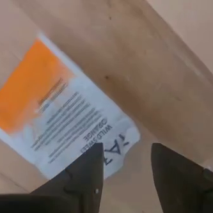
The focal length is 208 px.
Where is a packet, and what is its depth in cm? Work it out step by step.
Pixel: (55, 108)
Opposite edges: (9, 76), (120, 168)
Span in the image = sqrt((120 - 9)^2 + (168 - 76)^2) = 144 px
Physical span: about 8.2 cm
Depth = focal length * physical span / span in the image = 208 * 8.2 / 144 = 11.8 cm
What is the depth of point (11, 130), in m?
0.123
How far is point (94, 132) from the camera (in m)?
0.116
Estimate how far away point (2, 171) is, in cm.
13.5
